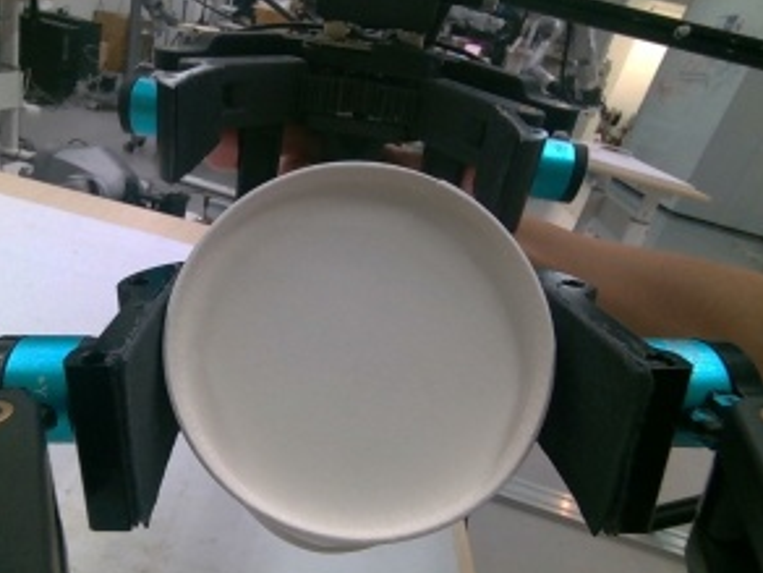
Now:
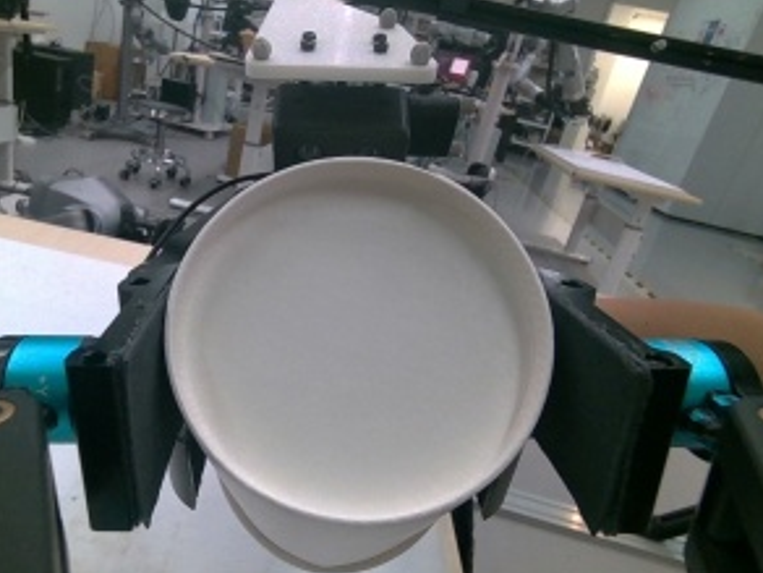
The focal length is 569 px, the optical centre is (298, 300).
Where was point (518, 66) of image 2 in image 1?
[532, 53]
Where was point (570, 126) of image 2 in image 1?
[582, 116]
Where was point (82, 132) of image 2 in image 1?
[87, 102]
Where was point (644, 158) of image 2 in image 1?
[652, 153]
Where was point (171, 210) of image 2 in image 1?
[175, 185]
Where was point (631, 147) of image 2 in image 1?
[639, 142]
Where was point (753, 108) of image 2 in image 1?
out of view
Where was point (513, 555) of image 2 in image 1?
[505, 540]
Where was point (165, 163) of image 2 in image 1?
hidden
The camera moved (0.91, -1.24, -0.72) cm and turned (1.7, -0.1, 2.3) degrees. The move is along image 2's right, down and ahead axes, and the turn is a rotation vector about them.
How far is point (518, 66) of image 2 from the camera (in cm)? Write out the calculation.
Same point in image 1: (532, 53)
Lens distortion: small
With the camera's turn undone = (532, 53) rotated by (-1.7, 0.1, -2.3) degrees = (521, 64)
Shift in x = 521 - 518 = 3 px, too small to triangulate
Depth ≈ 305.1 cm
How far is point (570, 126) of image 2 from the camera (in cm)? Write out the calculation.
Same point in image 1: (582, 116)
Lens distortion: small
With the camera's turn undone = (582, 116) rotated by (-1.7, 0.1, -2.3) degrees = (573, 123)
Shift in x = 573 - 570 = 3 px, too small to triangulate
Depth ≈ 343.3 cm
